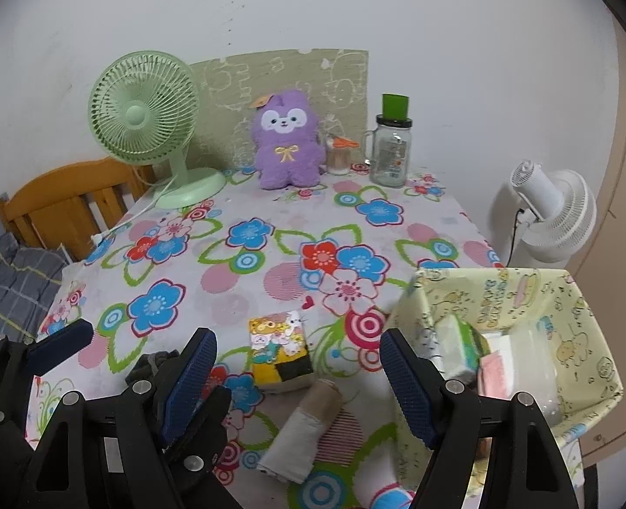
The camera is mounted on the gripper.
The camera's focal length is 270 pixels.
**Question:** How far is the spot at (389, 187) from me, looking through this camera? Roughly is fine.
**Answer:** 21 inches

**Question:** Calculate the distance from the spot at (389, 187) to the spot at (233, 260). Roughly is fine.
**Answer:** 14 inches

**Question:** Camera distance of the spot at (233, 260)? Roughly is fine.
**Answer:** 14 inches

**Question:** how far between the spot at (361, 444) and the spot at (322, 402)
Roughly is fine.
**Answer:** 2 inches

**Question:** how far between the spot at (371, 78) and the spot at (261, 154)
Roughly is fine.
**Answer:** 12 inches

**Question:** What's the range from the camera to the spot at (322, 402)? Roughly is fine.
**Answer:** 8 inches

**Question:** How far is the spot at (361, 444) from where the picture was taken? Roughly is fine.
**Answer:** 7 inches

